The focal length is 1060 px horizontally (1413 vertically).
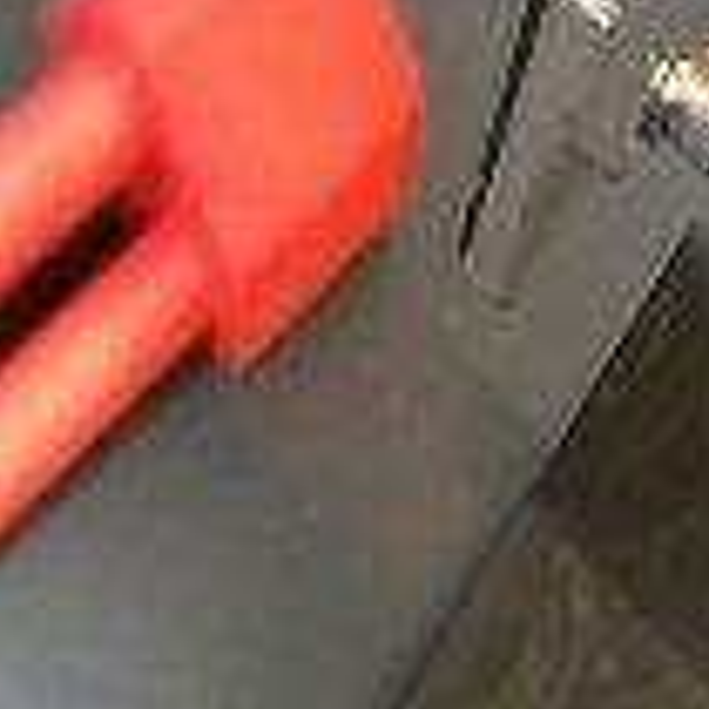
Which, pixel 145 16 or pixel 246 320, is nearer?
pixel 145 16

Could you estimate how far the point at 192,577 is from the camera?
17.0 cm

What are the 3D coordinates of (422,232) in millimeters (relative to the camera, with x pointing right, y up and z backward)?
(12, 17, -201)

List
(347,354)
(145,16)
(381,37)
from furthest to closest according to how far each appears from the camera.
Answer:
(347,354), (381,37), (145,16)

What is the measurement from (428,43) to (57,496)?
10.3cm

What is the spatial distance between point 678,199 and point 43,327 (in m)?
0.123

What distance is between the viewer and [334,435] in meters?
0.183

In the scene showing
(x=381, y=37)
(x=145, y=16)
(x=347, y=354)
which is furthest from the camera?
(x=347, y=354)

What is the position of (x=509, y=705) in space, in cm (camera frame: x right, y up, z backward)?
(2.2, -3.8, -16.5)

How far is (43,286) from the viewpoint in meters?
0.183

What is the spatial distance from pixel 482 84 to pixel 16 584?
0.116m

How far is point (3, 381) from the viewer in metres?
0.159

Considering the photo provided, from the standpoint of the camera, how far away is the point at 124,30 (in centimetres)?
14.5

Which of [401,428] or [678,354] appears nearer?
[678,354]

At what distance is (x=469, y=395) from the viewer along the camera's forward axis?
7.49 inches

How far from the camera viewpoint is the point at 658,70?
110 millimetres

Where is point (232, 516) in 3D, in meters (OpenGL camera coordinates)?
(-0.020, -0.020, -0.175)

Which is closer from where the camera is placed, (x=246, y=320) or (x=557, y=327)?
(x=246, y=320)

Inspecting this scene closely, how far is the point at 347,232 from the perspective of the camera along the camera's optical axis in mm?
177

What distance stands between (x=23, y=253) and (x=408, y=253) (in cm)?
7.6

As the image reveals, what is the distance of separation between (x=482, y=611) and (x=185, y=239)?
0.062m

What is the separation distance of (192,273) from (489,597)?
59 millimetres

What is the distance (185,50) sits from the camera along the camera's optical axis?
0.489 feet
